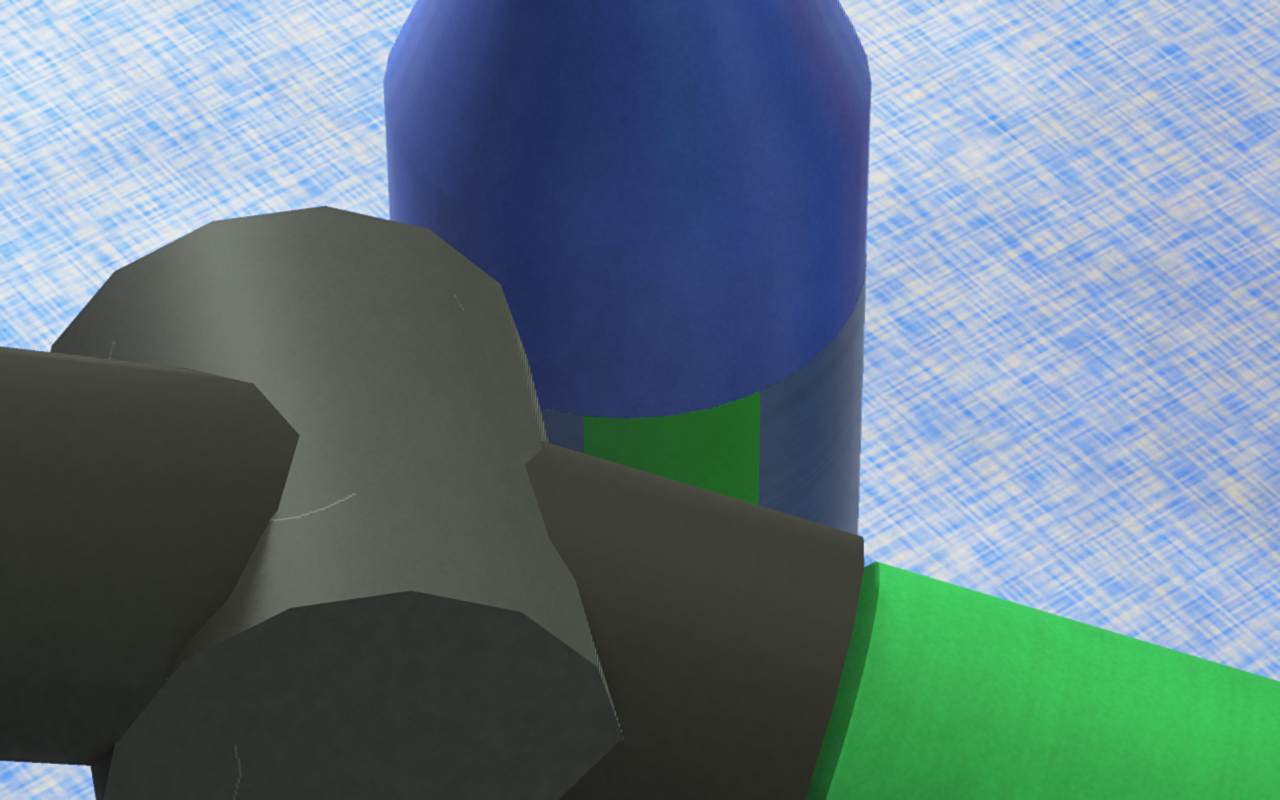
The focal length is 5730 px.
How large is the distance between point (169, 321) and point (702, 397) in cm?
12.8

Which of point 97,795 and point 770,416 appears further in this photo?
point 770,416

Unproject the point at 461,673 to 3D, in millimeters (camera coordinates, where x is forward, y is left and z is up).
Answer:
(754, 23, -36)

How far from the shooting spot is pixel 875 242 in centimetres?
114.3

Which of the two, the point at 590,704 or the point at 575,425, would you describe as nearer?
the point at 590,704

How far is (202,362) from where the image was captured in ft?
2.55

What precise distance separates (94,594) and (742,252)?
17.1 centimetres

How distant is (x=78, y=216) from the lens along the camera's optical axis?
3.773 feet

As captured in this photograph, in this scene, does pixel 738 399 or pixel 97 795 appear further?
pixel 738 399

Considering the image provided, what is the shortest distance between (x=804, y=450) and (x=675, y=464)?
0.082 feet

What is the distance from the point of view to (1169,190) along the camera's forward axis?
1.15m

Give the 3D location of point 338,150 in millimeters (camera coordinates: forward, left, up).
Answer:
(1164, 61, 51)

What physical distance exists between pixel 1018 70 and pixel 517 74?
0.34m

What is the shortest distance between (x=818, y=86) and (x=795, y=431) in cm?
6.2

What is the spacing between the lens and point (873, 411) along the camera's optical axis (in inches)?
43.61

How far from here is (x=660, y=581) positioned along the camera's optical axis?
2.530 feet

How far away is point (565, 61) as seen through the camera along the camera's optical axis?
856 mm

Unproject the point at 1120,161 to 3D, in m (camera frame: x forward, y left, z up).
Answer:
(1.161, -0.097, 0.048)

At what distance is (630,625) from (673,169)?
0.11m

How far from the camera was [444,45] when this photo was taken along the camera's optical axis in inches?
34.29

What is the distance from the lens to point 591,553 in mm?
771
